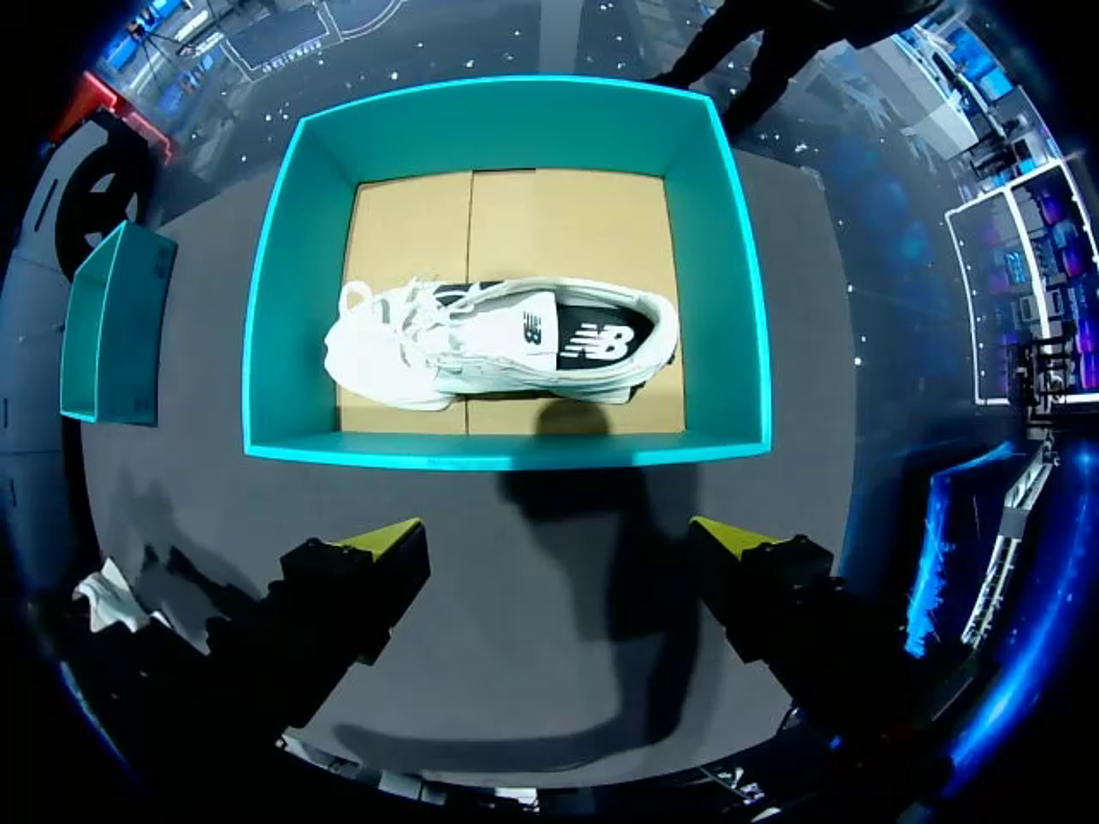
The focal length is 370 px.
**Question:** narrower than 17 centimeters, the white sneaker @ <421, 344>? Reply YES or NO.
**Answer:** YES

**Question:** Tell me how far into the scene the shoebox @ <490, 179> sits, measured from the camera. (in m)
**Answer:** 0.339

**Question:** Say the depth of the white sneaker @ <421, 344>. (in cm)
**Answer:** 23.8

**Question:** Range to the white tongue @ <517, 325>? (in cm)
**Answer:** 24.0

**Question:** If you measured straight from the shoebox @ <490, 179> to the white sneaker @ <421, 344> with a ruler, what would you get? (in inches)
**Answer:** 8.8

